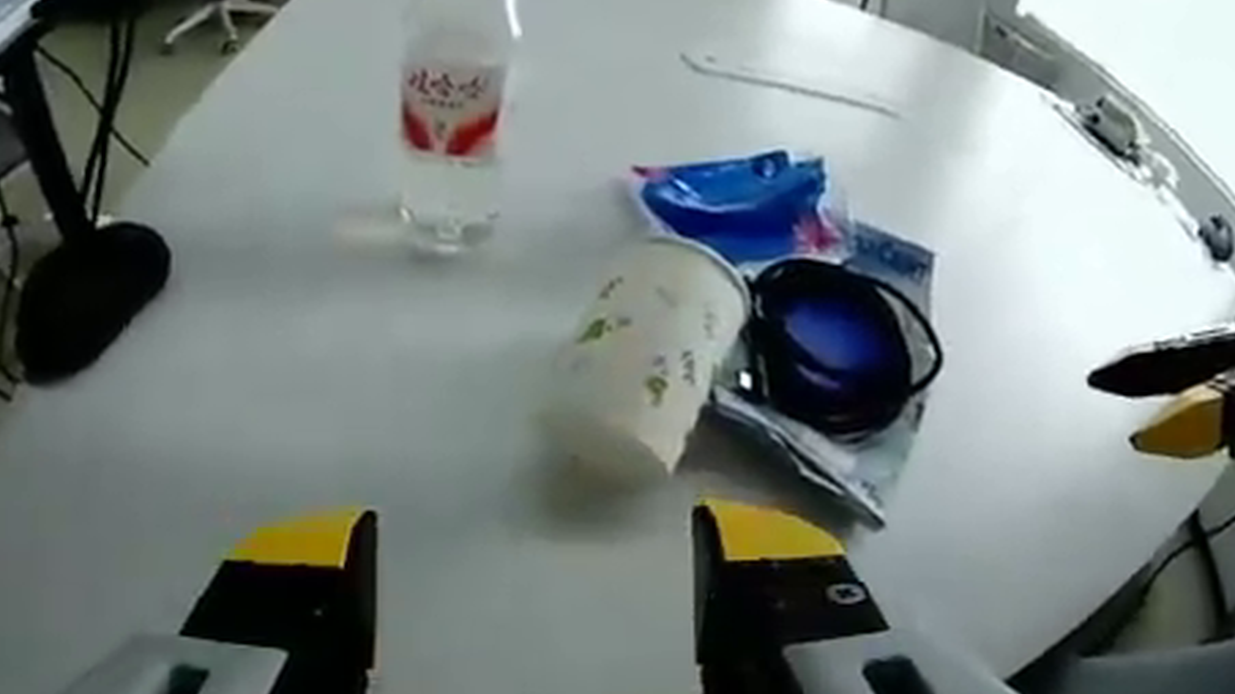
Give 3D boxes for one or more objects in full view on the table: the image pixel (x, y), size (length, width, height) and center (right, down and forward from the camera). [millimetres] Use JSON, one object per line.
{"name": "white paper cup", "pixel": [629, 389], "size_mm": [76, 53, 66], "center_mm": [8, 12, 220]}

